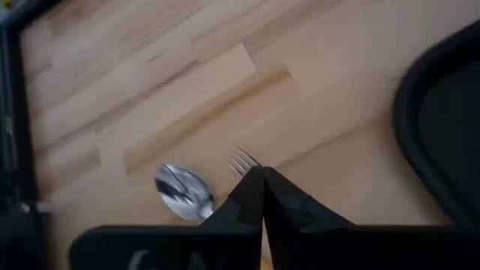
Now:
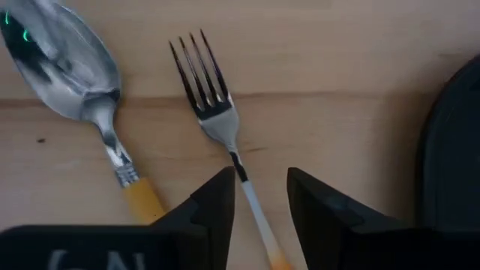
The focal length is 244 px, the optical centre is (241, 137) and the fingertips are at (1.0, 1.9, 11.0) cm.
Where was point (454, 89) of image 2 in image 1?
[402, 98]
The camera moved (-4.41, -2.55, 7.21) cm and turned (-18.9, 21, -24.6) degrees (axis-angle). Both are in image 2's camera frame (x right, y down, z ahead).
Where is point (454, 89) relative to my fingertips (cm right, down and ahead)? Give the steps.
Same point in image 1: (402, 98)
Lens distortion: small
Corrected for the turn = (402, 98) rotated by (18.9, -21, 24.6) degrees = (319, 73)
Parallax in x = 319 - 454 = -135 px
Pixels from centre = 319 - 241 = 78 px
Depth = (focal length · move right - pixels from centre · move ahead) / parallax = (244 · (-4.41) - 78 · 7.21) / (-135) = (-1076.04 - 562.38) / (-135) = -1638.42 / (-135) = 12.1 cm
Right of the camera = (x - centre x) · depth / focal length = (454 - 241) · 12.1 / 244 = 10.6 cm
Down from the camera = (y - centre y) · depth / focal length = (89 - 137) · 12.1 / 244 = -2.4 cm
Offset = (right, down, depth) - fingertips = (10.6, -2.4, 12.1) - (1.0, 1.9, 11.0) = (9.6, -4.3, 1.1) cm
Would the fingertips close on that exact spot? no
